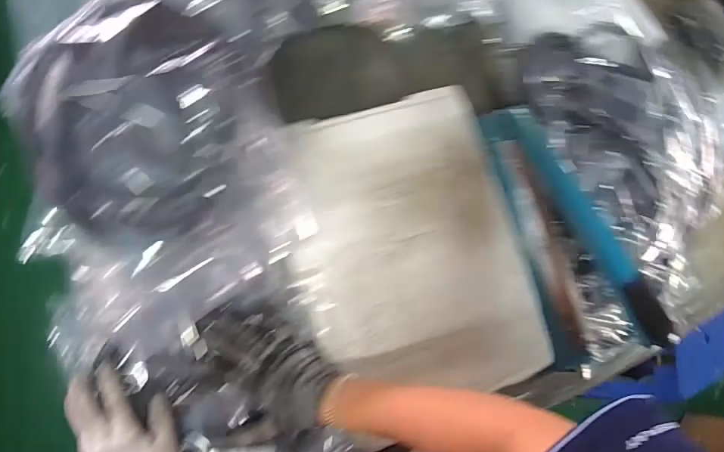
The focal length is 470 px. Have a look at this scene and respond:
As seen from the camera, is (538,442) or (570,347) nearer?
(538,442)

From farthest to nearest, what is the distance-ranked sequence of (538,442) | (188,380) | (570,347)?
(570,347) > (188,380) > (538,442)

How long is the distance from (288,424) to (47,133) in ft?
1.252

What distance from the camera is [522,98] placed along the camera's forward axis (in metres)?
0.651

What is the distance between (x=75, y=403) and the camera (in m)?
0.413

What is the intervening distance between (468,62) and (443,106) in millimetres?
134

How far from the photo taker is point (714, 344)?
103.8cm

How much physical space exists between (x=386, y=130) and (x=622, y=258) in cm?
32.6

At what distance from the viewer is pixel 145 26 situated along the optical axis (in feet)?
1.216

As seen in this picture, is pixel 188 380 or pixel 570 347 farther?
pixel 570 347

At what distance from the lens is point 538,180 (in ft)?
1.895

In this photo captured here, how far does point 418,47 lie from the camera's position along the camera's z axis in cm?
66.0

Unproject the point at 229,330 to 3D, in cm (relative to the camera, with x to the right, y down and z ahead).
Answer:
(-14.7, 11.8, 49.5)

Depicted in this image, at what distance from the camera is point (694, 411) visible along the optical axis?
1.672 metres

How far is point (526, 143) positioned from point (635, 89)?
0.324m

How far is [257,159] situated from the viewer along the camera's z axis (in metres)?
0.408

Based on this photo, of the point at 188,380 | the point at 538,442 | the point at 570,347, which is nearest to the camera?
the point at 538,442

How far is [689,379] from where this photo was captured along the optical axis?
3.400 ft

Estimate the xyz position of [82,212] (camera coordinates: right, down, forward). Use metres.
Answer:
(-0.259, -0.005, 0.377)

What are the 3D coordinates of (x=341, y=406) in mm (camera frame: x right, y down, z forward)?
(-21, 182, 442)

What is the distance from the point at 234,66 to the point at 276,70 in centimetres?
23.4

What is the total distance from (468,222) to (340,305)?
0.627 ft

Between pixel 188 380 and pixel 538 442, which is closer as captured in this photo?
pixel 538 442
